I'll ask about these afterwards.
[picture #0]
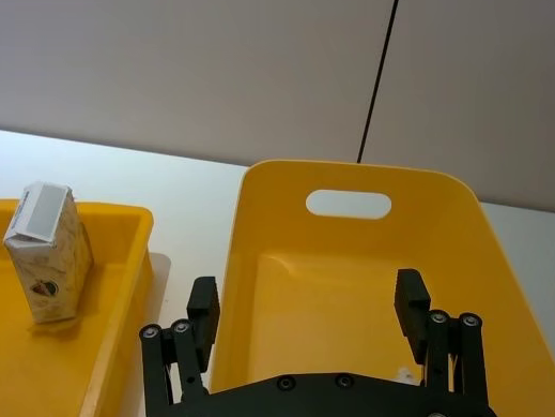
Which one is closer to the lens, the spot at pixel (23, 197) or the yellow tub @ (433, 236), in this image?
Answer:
The spot at pixel (23, 197).
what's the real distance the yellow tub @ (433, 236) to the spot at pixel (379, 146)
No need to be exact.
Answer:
157 mm.
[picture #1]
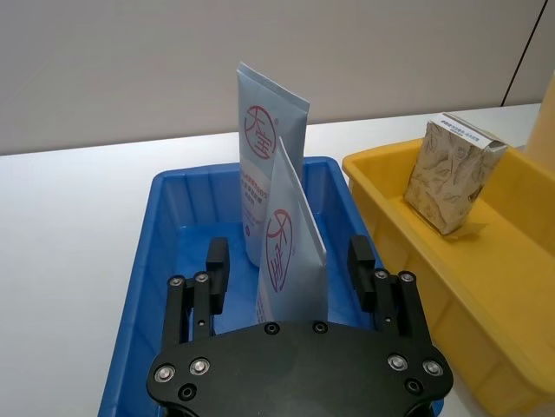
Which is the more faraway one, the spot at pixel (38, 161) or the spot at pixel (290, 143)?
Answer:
The spot at pixel (38, 161).
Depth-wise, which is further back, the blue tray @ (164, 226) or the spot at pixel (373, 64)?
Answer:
The spot at pixel (373, 64).
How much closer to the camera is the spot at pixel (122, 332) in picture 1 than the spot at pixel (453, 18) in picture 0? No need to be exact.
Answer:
201 mm.
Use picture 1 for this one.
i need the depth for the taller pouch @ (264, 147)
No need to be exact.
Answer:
245 mm.
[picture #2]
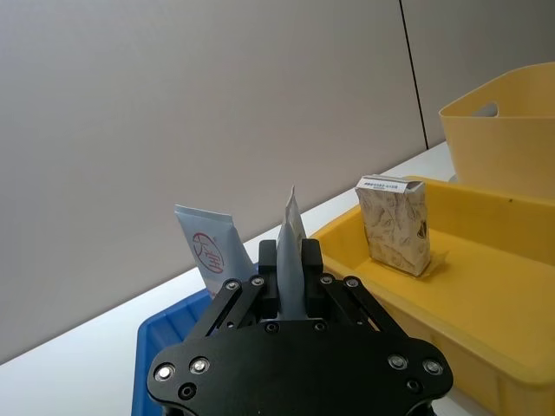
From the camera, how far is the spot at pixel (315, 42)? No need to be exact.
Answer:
533 mm.
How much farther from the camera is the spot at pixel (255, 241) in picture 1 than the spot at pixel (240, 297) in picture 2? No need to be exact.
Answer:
155 mm.
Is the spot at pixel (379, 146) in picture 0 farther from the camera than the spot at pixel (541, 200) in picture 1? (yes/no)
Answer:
Yes.
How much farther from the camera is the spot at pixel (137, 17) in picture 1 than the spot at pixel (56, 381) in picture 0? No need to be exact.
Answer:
64 mm.
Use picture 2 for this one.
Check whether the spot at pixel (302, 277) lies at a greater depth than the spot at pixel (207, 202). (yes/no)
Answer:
No.
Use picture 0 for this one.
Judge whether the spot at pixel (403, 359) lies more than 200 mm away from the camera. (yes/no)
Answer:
Yes.
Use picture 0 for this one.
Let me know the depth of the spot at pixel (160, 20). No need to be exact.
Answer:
452 mm.
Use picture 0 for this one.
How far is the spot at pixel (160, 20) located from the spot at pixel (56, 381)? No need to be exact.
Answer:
359 mm.
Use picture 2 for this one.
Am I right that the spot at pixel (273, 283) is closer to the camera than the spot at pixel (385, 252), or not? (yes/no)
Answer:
Yes.
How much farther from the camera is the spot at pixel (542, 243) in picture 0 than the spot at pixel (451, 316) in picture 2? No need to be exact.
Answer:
196 mm.
